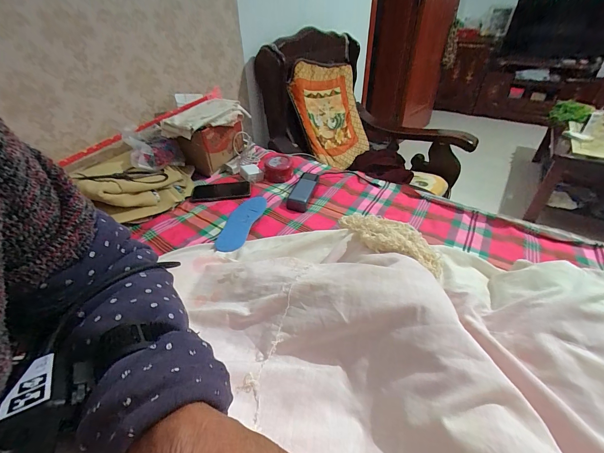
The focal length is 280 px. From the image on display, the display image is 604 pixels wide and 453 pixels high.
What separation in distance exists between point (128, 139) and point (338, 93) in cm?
102.9

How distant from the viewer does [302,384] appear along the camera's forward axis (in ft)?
0.97

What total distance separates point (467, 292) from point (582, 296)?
14.5 cm

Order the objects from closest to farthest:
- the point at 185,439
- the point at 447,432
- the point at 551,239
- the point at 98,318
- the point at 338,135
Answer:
the point at 185,439, the point at 98,318, the point at 447,432, the point at 551,239, the point at 338,135

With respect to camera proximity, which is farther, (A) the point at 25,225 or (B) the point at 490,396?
(B) the point at 490,396

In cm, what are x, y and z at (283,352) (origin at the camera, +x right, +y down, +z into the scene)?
(-2.2, 14.8, 33.1)

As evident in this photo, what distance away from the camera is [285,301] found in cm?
35.3

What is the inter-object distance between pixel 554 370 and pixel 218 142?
905 mm

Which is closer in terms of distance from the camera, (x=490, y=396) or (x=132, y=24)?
(x=490, y=396)

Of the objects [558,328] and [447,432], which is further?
[558,328]

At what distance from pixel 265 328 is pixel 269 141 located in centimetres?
99.4

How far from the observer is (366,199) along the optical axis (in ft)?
2.59

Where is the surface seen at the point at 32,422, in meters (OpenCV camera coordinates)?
(-0.145, 0.106, 0.152)

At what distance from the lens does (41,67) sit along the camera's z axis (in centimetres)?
64.5

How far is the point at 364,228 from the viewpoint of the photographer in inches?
21.07

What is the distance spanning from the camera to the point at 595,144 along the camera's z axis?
164.6cm

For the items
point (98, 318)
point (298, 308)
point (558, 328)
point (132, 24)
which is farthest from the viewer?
point (132, 24)

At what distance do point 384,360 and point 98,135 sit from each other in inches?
35.80

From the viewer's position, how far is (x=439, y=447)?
0.835 ft

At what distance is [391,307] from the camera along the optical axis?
1.065 ft

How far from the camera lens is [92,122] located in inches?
30.60

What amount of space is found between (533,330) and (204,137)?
865mm

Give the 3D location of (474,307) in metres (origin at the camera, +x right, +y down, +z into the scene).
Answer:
(0.282, 0.133, 0.460)
